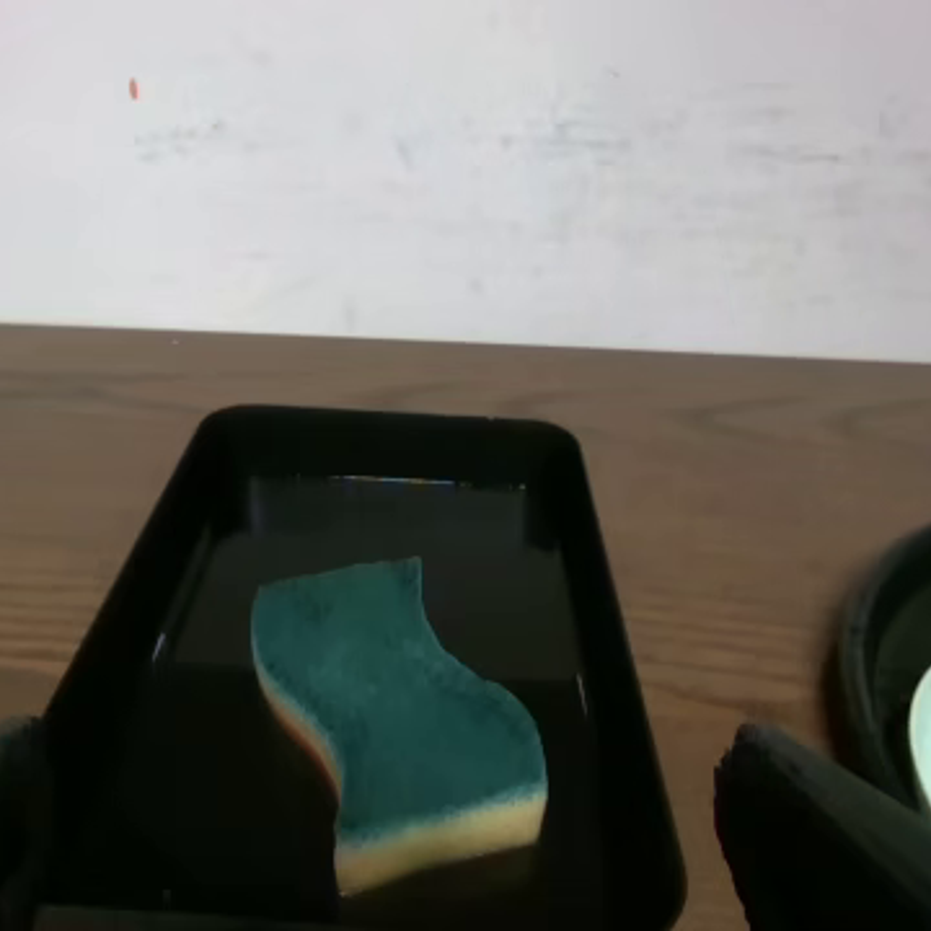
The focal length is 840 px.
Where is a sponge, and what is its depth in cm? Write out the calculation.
Position in the image: (420, 733)
Edges: (308, 749), (486, 680)
Apparent size = √((486 − 308)² + (749 − 680)²) = 191 px
True size ≈ 6.4 cm
Depth = focal length × true size / apparent size = 840 × 6.4 / 191 = 28.1 cm
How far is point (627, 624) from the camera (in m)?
0.359
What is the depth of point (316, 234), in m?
0.559
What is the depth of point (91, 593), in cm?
36.7
